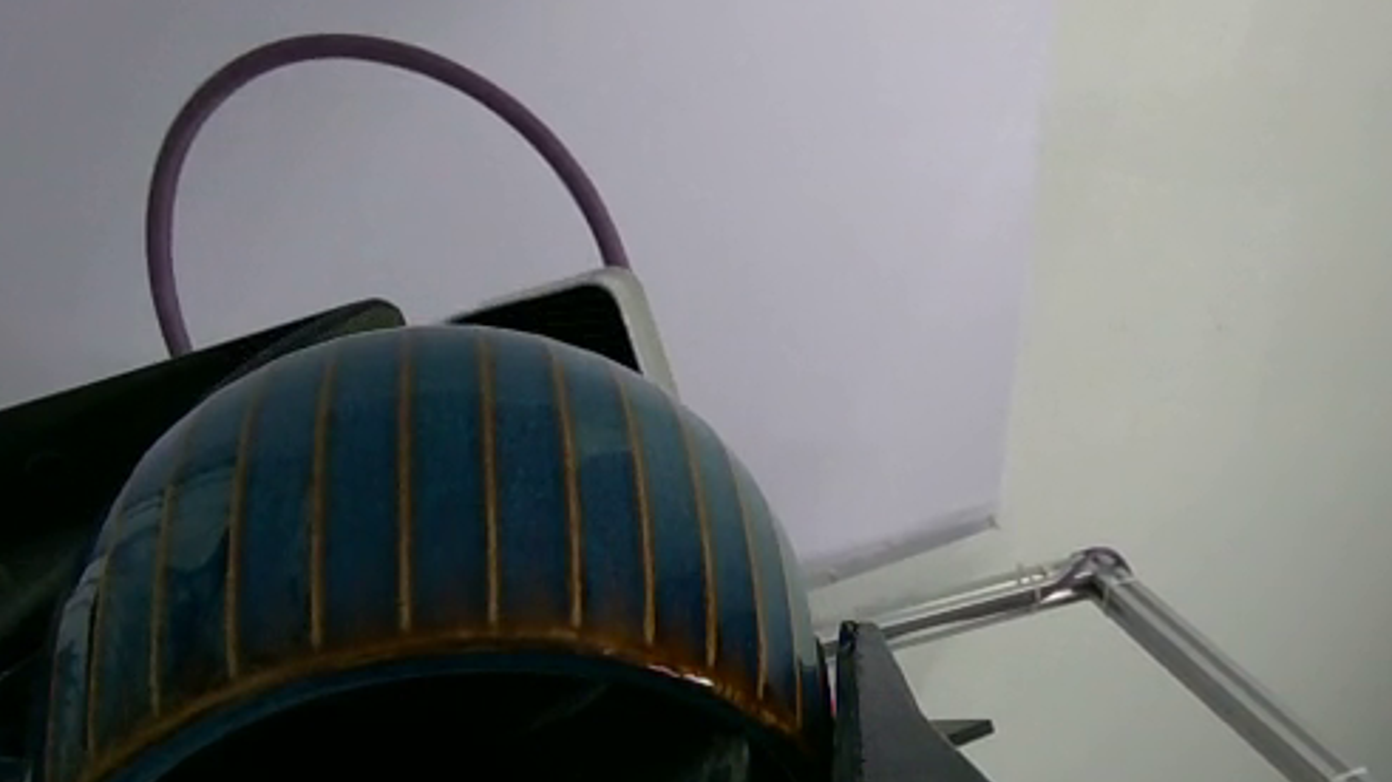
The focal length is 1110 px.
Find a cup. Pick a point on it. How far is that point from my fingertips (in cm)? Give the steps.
Where the fingertips would meet: pixel (810, 635), depth ≈ 14.9 cm
Cup: pixel (421, 525), depth ≈ 9.8 cm
Ahead = object depth − fingertip depth = 9.8 − 14.9 = -5.1 cm
Right of the fingertips ≈ -3.3 cm
Down from the fingertips ≈ -1.6 cm
Straight-line distance = √(ahead² + right² + down²) = √((-5.1)² + (-3.3)² + (-1.6)²) = 6.3 cm
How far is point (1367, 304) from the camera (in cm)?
111.0
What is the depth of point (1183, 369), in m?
1.045
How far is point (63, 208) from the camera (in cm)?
58.9
